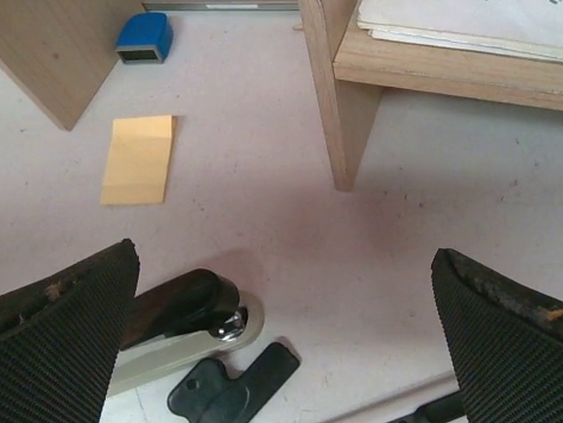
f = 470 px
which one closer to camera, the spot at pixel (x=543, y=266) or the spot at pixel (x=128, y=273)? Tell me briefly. The spot at pixel (x=128, y=273) is closer to the camera.
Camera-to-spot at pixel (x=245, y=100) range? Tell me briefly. Looks like 15.2 in.
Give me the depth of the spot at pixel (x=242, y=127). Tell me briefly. It's 14.7 in away.
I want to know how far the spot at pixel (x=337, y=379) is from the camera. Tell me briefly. Around 10.7 in.
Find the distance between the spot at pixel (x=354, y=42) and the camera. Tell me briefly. The spot at pixel (x=354, y=42) sits about 8.8 in away.
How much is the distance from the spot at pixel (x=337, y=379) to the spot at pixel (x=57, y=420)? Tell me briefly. Around 7.7 in.
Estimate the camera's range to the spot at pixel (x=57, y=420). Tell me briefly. That's 4.0 in.
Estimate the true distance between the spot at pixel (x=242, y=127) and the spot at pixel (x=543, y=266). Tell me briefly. The distance is about 9.1 in.
